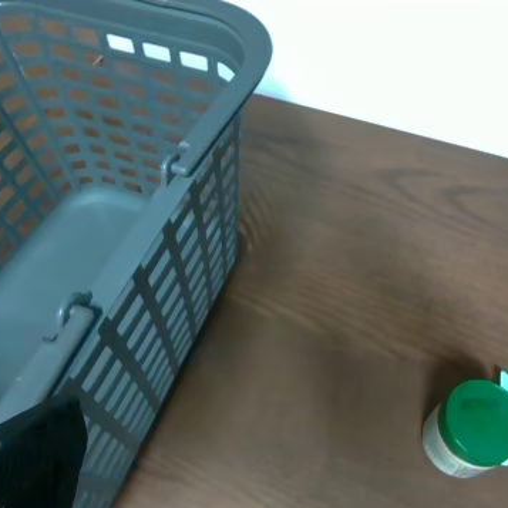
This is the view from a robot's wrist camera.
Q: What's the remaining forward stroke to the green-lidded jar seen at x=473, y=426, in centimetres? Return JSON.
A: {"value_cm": 20.5}
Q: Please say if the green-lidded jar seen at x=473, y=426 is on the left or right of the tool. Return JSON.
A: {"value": "right"}
